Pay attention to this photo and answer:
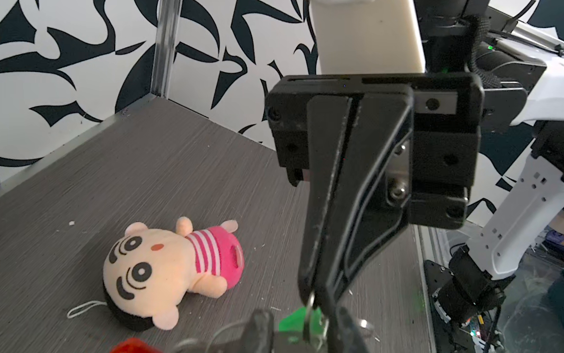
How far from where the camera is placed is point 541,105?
26.4 cm

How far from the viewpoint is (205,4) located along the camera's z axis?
744 mm

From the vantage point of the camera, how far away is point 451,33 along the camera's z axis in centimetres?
18.9

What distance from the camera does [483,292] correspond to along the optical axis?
524 mm

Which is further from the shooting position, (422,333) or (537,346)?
(537,346)

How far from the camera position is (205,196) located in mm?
641

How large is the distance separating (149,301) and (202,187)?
284 mm

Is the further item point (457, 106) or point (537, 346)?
point (537, 346)

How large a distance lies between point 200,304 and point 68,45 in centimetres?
46.1

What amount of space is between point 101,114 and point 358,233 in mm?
731

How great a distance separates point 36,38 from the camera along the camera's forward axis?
1.623ft

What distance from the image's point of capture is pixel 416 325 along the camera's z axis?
581 millimetres

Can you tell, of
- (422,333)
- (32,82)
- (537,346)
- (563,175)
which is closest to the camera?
(563,175)

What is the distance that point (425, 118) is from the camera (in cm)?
14.8

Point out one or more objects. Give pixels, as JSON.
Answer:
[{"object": "key", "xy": [294, 320]}]

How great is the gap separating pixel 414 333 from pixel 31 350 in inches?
21.18

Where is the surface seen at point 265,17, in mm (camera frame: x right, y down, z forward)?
(-37, -349, 726)

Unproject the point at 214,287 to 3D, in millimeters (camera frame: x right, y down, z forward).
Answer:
(-89, 136, 455)
